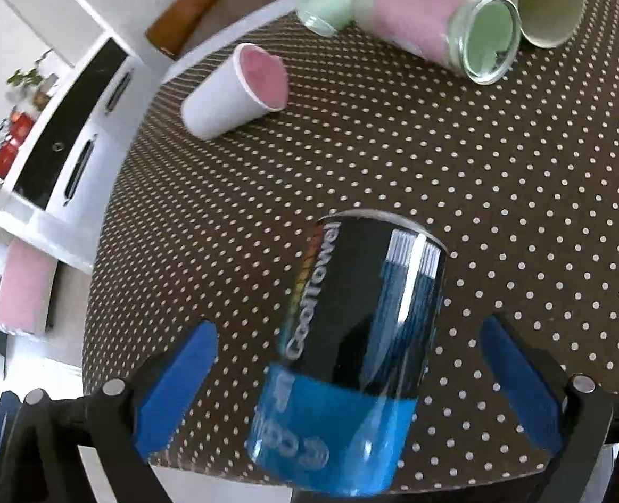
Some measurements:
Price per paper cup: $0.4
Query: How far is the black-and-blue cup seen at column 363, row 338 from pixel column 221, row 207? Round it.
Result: Approx. 20 centimetres.
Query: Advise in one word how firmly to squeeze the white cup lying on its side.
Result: Gently
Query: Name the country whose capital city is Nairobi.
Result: Kenya, in East Africa
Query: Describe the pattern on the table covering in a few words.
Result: Small white dots on dark brown
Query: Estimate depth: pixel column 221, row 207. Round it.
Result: Approx. 27 centimetres.
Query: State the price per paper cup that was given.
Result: The price per paper cup is $0.4.
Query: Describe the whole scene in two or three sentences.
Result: A black-and-blue cylindrical can labeled "Cool Towel" stands on a table with a dark, white-dotted covering, between two blue-padded gripper fingers. A white cup with a pink inside lies on its side farther back, near a pink and green container and other items. White cabinets with dark handles are visible on the left.
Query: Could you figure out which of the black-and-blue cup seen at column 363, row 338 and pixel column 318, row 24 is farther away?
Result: Pixel column 318, row 24.
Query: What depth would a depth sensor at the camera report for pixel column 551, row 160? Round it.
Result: Approx. 15 centimetres.
